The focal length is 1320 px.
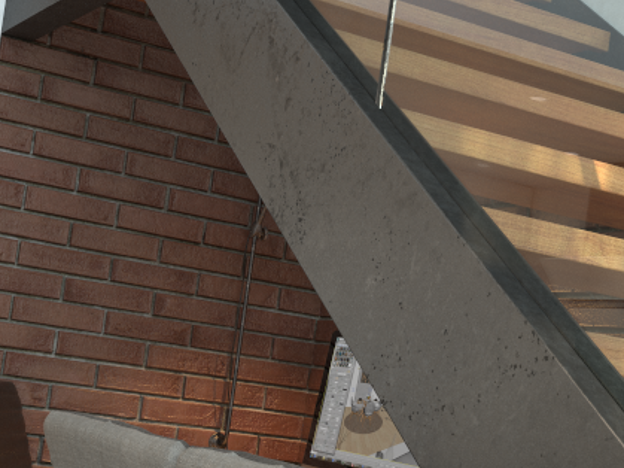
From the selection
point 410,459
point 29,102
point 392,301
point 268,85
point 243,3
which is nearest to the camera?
point 392,301

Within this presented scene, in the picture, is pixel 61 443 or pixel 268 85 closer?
pixel 268 85

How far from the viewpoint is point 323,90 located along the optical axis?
7.05 ft

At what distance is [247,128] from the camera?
2367mm

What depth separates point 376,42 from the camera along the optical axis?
83.5 inches

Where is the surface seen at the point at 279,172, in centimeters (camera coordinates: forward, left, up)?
(223, 6, 10)

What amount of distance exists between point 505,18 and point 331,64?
40 cm

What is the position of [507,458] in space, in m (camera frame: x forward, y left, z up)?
(1.59, -0.24, -0.27)

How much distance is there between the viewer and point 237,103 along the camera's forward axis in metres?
2.42

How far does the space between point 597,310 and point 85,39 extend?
9.13ft

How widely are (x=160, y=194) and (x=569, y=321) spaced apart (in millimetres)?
2694

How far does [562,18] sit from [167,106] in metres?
2.59

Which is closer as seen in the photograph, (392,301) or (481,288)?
(481,288)

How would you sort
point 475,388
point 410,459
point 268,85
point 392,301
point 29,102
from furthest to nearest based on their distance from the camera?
point 29,102
point 410,459
point 268,85
point 392,301
point 475,388

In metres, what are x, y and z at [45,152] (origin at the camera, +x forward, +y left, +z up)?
(3.99, 0.80, 0.24)

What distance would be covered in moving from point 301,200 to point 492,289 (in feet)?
1.80

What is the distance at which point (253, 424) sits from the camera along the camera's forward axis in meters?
4.31

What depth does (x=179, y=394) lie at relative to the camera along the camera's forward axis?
418 centimetres

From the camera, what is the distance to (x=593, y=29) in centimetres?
167

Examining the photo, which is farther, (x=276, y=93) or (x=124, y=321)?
(x=124, y=321)

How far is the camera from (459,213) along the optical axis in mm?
1820

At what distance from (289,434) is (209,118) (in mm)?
1072

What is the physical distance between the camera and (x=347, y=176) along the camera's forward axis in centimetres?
203
